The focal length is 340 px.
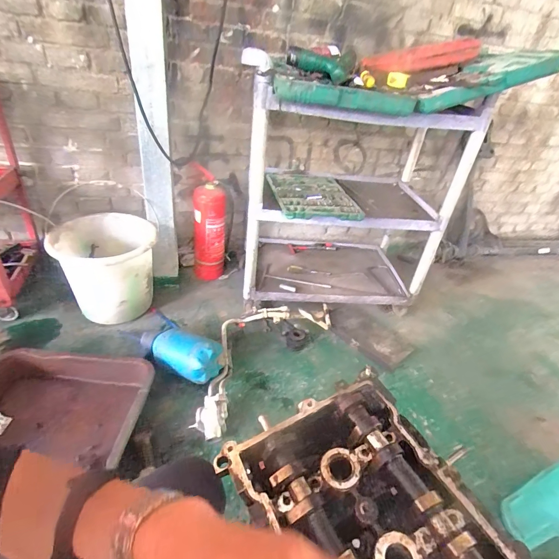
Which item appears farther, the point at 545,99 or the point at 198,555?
the point at 545,99

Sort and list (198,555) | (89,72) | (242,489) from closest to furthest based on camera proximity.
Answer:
(198,555) → (242,489) → (89,72)

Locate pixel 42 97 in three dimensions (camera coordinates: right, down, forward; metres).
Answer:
(-0.826, -0.635, 1.194)

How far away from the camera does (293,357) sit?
121.9cm

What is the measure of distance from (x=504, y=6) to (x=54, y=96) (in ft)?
5.61

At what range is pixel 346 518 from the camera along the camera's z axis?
32.7cm

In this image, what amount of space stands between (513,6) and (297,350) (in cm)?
157.3

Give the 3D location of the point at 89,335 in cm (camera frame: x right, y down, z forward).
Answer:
(-65.4, 19.2, 117.6)

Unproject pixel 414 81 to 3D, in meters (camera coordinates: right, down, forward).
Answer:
(0.397, -0.583, 1.004)

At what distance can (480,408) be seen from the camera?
1108 millimetres

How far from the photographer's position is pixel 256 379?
111.8cm

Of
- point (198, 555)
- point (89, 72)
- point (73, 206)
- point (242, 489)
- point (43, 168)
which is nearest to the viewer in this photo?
point (198, 555)

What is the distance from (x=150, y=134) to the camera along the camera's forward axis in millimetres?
1122

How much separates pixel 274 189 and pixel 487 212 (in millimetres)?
1334

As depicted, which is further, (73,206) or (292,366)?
(73,206)

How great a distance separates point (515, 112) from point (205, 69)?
55.01 inches

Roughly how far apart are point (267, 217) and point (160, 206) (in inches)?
16.70

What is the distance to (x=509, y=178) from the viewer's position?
1.77m

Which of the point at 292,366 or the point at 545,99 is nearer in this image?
the point at 292,366

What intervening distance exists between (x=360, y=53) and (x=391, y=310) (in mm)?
1052

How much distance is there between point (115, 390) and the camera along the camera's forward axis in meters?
1.03

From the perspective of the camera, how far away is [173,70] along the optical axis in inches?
46.10

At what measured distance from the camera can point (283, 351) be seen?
1.25 m
